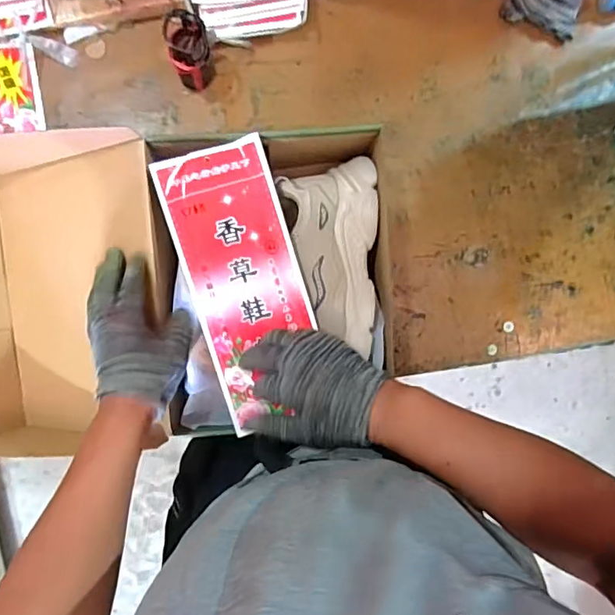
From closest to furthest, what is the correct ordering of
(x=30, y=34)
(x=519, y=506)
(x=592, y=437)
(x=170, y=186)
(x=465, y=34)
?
1. (x=519, y=506)
2. (x=170, y=186)
3. (x=30, y=34)
4. (x=465, y=34)
5. (x=592, y=437)

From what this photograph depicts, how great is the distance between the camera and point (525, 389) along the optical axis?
1502 mm

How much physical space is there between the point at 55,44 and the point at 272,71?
26.3 centimetres

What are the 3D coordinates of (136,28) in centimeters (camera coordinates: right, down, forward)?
(-21.1, -34.1, 66.6)

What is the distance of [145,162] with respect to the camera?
0.547 metres

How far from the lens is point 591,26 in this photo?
708mm

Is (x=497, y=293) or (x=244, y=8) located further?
(x=497, y=293)

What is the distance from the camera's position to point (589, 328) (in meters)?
0.710

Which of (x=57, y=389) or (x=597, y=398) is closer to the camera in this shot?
(x=57, y=389)

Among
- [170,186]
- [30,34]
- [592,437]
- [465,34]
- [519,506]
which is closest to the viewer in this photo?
[519,506]

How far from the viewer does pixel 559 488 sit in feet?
1.219

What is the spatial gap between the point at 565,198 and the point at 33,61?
0.695 metres

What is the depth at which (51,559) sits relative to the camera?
0.380m

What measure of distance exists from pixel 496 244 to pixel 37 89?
61.7 cm

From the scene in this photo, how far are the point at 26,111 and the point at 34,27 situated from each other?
0.306 feet

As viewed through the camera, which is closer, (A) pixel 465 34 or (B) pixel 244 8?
(B) pixel 244 8

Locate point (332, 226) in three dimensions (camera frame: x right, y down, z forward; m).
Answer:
(0.028, -0.088, 0.584)

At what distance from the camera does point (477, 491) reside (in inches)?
15.63

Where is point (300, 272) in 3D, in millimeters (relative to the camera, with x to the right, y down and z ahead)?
(-7, -36, 564)

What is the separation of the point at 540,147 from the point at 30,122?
654 millimetres

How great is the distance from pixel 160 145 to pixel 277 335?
237mm

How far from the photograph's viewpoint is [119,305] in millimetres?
503

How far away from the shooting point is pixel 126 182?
1.808ft
